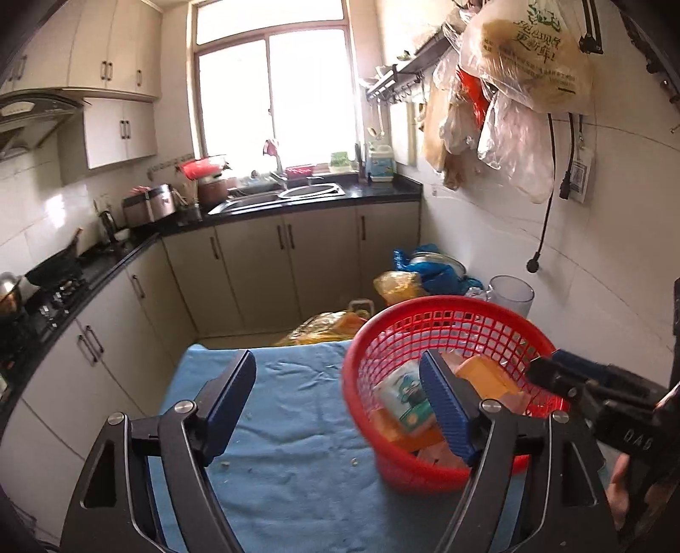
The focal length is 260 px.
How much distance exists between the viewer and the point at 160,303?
3.820ft

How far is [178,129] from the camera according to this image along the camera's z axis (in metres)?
1.340

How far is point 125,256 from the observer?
90.2cm

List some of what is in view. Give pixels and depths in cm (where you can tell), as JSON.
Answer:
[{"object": "red mesh basket", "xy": [429, 311]}, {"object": "orange box", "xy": [485, 374], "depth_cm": 20.2}, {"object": "blue cloth", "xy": [289, 426], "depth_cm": 33.5}, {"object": "green-white packet", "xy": [404, 396], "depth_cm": 22.0}]

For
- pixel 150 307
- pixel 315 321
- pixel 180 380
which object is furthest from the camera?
pixel 150 307

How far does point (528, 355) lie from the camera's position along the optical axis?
0.695 feet

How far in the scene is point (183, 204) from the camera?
1.182 meters

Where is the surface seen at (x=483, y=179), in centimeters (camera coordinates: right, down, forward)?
(46.2, -33.2, 69.6)

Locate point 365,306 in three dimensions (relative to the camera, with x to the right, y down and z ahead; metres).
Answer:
(0.115, 0.099, 1.118)

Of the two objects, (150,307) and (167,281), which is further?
(167,281)

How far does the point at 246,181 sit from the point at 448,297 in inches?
67.85

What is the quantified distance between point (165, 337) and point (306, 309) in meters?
0.831

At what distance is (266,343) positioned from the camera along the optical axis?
4.861 feet

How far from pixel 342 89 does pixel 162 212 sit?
138.5 cm

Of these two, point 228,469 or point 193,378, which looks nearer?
point 228,469

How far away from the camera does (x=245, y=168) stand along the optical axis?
161.9cm

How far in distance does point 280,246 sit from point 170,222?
0.692 metres

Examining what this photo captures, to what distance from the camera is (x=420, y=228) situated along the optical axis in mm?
1325
